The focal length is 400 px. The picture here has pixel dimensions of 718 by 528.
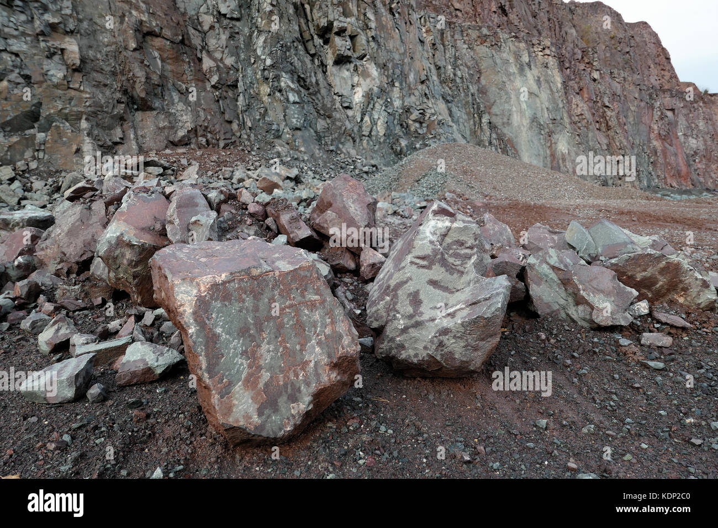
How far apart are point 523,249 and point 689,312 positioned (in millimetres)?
1921

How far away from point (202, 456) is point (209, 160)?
13.0 metres

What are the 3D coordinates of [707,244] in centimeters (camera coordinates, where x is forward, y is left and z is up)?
(723, -633, 36)

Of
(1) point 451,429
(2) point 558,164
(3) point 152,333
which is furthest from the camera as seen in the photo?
(2) point 558,164

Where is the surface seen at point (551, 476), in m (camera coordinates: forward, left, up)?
(2.80, -1.36, -1.50)

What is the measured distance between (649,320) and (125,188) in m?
7.34

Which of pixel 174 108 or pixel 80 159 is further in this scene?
pixel 174 108

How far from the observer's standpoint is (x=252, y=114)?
52.6ft

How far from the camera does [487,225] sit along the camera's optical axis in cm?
604

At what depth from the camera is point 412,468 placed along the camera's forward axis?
2.80m

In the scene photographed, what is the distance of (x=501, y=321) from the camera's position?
3.38 meters

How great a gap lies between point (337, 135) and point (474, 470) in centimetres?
1579

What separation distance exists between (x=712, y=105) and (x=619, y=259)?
143ft

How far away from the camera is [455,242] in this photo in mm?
4012

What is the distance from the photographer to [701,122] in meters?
33.8

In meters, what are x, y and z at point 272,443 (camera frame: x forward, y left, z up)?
(2.76, 0.60, -1.25)

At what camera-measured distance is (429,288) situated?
376 cm

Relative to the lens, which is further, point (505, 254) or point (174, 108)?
point (174, 108)

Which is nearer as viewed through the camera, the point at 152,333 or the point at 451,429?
the point at 451,429

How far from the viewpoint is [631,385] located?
3.78 m

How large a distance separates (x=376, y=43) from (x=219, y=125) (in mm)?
7893

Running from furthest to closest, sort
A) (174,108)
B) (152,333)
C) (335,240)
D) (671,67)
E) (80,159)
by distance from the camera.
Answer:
(671,67), (174,108), (80,159), (335,240), (152,333)

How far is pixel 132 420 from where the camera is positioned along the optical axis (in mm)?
3041
